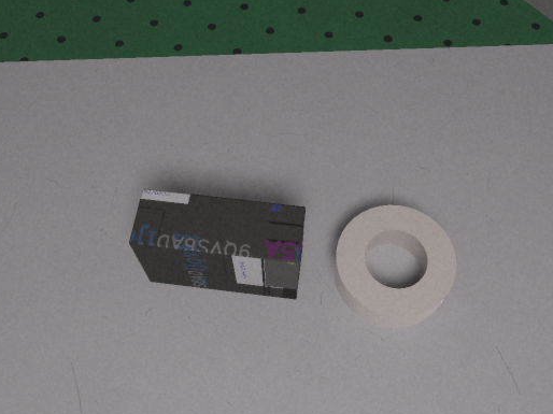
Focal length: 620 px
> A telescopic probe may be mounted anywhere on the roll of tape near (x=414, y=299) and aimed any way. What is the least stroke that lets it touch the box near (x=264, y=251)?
about 0.018 metres
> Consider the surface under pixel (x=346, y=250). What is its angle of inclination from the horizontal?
about 0°
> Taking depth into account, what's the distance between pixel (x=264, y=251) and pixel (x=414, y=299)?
about 0.082 metres
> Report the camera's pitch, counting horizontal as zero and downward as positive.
about 64°
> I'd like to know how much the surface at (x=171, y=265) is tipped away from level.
about 90°
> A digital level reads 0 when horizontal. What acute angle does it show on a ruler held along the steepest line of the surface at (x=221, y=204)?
about 0°
